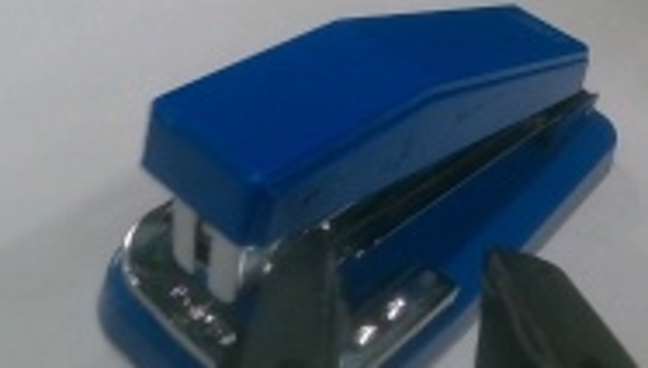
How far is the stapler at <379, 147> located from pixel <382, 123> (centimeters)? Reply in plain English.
Approximately 0.4 cm.
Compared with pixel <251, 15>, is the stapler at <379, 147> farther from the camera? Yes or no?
no
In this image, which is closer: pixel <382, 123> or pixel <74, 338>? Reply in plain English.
Pixel <382, 123> is nearer the lens.
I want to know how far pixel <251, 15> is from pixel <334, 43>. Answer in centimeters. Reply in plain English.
Somewhere around 10.5 cm.
